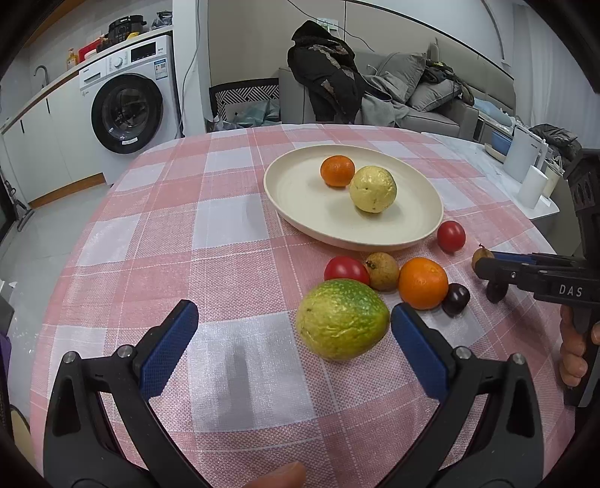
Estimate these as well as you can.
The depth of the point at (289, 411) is 11.7 centimetres.
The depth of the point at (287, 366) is 14.4 centimetres.
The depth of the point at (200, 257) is 21.6 centimetres.
